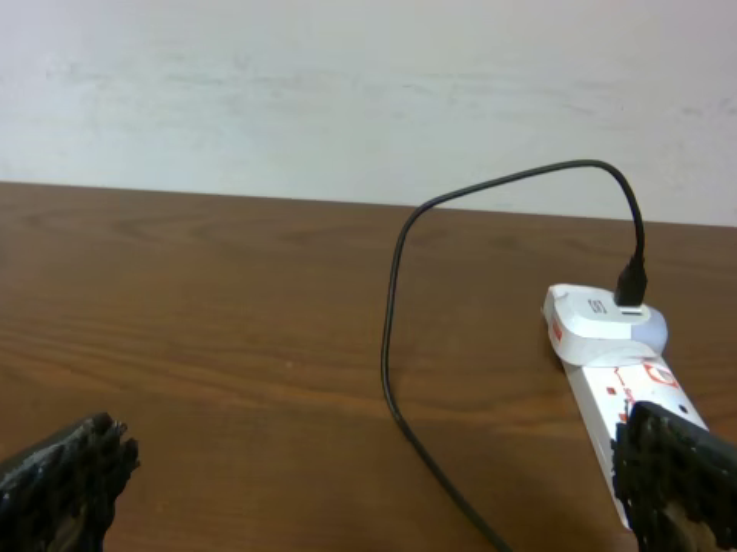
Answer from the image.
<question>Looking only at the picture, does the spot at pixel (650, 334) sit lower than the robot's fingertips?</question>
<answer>No.</answer>
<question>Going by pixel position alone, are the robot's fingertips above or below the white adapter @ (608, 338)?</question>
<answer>In the frame, the robot's fingertips are below the white adapter @ (608, 338).</answer>
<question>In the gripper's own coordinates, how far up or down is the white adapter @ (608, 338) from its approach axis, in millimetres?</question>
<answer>Shift 104 millimetres down.</answer>
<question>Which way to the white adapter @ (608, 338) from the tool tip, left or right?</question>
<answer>Going by the photo, right.</answer>
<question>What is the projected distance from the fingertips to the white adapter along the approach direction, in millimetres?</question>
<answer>I'd say 210 millimetres.</answer>
